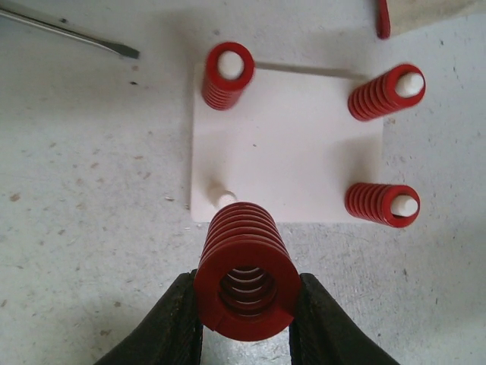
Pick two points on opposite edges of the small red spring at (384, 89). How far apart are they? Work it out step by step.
Real size ≈ 2.7 cm
Edges: (378, 77), (395, 111)
Size in the image = sqrt((395 - 378)^2 + (111 - 77)^2) = 38 px
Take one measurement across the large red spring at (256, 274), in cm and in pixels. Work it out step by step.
Real size ≈ 3.0 cm
Edges: (200, 261), (300, 284)
Size in the image = sqrt((300 - 200)^2 + (284 - 261)^2) = 103 px
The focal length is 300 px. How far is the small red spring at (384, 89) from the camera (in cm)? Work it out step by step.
Depth = focal length * real size / size in the image = 300 * 2.7 / 38 = 21.3 cm
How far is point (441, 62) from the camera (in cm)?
27.9
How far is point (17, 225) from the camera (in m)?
0.215
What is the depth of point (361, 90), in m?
0.230
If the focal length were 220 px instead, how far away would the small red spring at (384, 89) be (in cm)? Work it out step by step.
Depth = focal length * real size / size in the image = 220 * 2.7 / 38 = 15.6 cm
